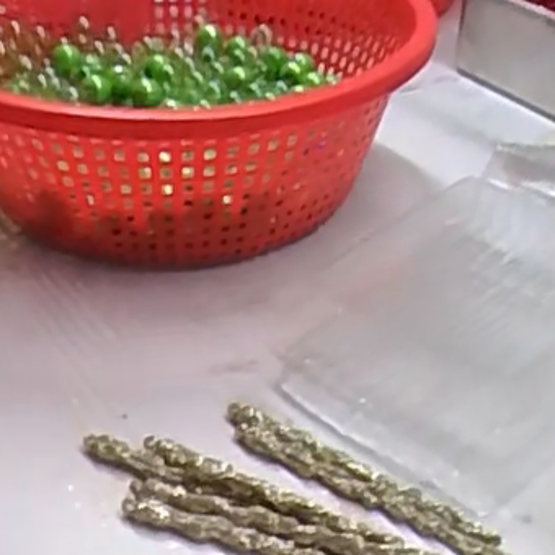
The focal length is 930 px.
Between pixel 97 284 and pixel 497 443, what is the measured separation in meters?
0.276

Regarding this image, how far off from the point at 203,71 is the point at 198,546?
1.396 ft

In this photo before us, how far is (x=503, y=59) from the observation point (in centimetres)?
87.9

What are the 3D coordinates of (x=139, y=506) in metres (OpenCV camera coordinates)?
(-0.067, 0.111, 0.443)

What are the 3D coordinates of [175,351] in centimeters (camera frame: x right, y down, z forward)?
(-6.1, 4.5, 55.4)

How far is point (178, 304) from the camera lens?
59.4cm

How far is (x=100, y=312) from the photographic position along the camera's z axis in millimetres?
583

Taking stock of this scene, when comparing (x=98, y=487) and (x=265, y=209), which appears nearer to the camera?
(x=98, y=487)

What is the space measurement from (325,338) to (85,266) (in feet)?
0.585

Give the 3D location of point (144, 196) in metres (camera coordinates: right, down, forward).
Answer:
(-0.080, -0.049, 0.560)

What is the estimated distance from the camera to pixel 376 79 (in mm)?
552

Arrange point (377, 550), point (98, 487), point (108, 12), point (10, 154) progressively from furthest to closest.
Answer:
point (108, 12) → point (10, 154) → point (98, 487) → point (377, 550)

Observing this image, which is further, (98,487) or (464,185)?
(464,185)

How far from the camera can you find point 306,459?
470 mm

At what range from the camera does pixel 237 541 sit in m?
0.427

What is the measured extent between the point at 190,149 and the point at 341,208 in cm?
15.6

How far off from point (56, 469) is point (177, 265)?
0.179 meters

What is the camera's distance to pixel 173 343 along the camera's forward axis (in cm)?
56.0

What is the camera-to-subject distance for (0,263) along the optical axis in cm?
61.8

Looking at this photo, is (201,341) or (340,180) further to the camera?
(340,180)

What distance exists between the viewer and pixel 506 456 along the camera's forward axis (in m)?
0.467

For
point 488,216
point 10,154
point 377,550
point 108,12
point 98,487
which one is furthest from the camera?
point 108,12

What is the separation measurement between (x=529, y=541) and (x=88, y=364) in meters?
0.263
